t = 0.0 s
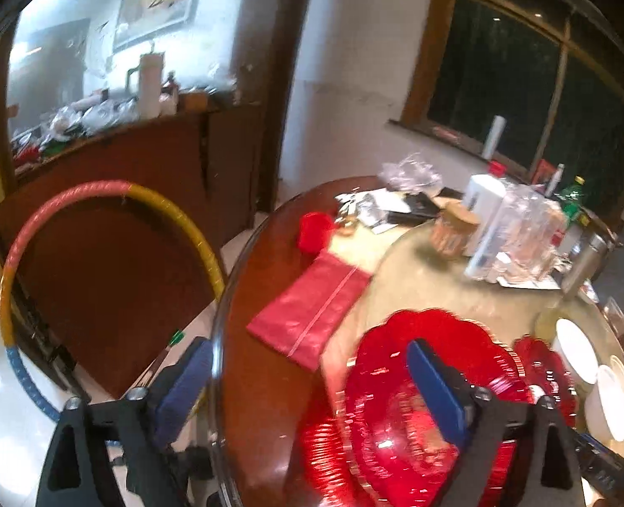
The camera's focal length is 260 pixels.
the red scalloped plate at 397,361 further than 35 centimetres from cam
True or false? False.
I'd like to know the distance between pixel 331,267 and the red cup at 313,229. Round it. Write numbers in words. Six centimetres.
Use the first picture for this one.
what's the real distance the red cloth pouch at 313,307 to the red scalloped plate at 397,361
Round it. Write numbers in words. Twelve centimetres.
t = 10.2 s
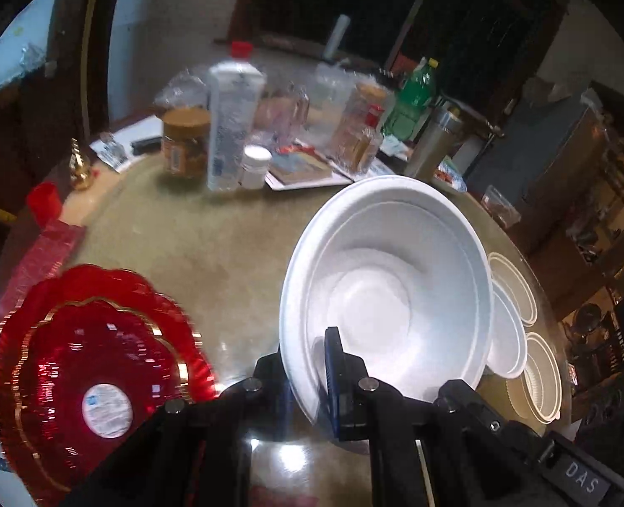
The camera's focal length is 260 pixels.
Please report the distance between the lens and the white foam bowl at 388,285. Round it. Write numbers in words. Fifteen centimetres.
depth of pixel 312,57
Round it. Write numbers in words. One hundred twelve centimetres.
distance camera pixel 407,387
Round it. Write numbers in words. Twelve centimetres.
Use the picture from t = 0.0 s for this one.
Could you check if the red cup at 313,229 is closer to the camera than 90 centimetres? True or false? True.
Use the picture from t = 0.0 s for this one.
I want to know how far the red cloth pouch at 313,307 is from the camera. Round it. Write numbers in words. Twenty-nine centimetres.
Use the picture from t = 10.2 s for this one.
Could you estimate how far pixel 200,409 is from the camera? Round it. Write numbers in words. Seven centimetres.
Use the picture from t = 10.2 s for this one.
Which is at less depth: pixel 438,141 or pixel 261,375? Pixel 261,375.
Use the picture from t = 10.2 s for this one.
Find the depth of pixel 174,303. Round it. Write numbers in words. Fifteen centimetres.
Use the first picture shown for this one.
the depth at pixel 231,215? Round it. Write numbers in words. One hundred thirty-eight centimetres.
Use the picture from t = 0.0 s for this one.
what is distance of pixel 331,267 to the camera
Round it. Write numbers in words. Thirty-five centimetres.
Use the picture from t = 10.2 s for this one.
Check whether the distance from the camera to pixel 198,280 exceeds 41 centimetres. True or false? False.
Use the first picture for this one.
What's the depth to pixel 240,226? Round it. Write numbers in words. One hundred fifty-four centimetres.
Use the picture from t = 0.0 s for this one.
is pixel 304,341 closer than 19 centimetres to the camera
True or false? False.
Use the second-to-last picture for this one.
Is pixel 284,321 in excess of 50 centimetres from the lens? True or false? False.
